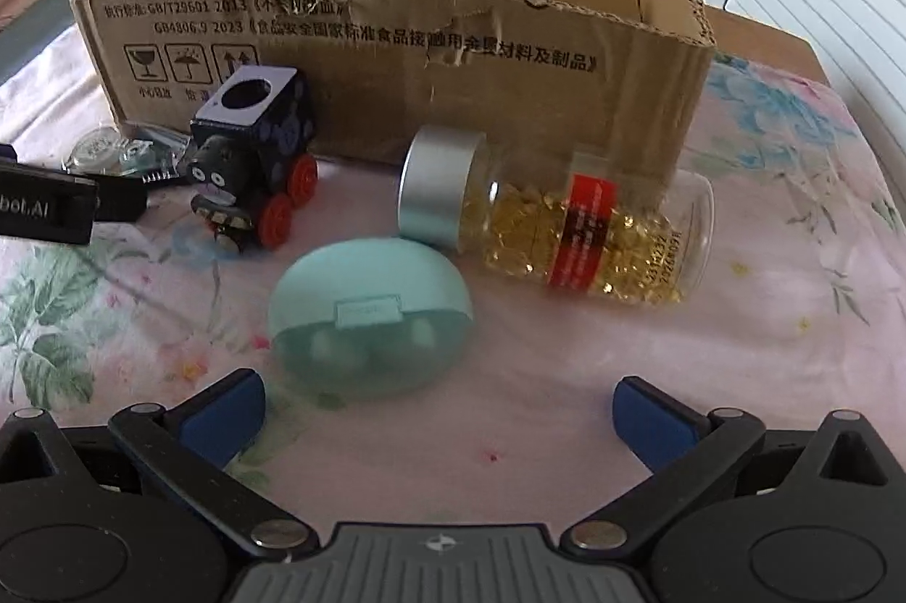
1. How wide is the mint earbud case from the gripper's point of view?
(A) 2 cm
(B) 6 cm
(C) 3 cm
B
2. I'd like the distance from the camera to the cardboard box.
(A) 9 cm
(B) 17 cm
B
